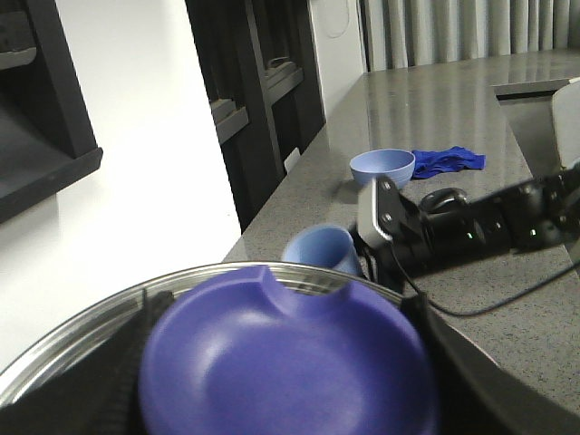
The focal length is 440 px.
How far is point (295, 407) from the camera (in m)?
0.080
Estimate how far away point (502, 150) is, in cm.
111.0
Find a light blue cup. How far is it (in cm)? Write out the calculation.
Pixel: (318, 248)
Endpoints: (292, 239), (356, 252)
Span in the image = sqrt((356 - 292)^2 + (252 - 239)^2) = 65 px
Real span: about 7.7 cm
Depth = focal length * real span / span in the image = 440 * 7.7 / 65 = 52.1 cm
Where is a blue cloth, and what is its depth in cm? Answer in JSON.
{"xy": [449, 161], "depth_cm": 105.5}
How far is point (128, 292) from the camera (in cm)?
17.4
